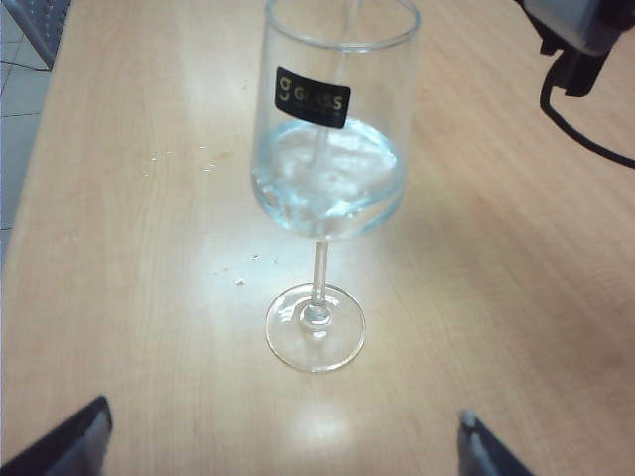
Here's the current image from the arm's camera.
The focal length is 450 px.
[INFO] distance between the surface at (x=13, y=390) and the surface at (x=419, y=338): 26.9 cm
[INFO] 3D dist the surface at (x=47, y=257) to the surface at (x=30, y=102): 180.5 cm
[INFO] camera depth of the surface at (x=419, y=338): 32.7 cm
[INFO] the surface at (x=45, y=20) camera range: 60.5 cm
[INFO] the surface at (x=30, y=102) depth: 178.7 cm
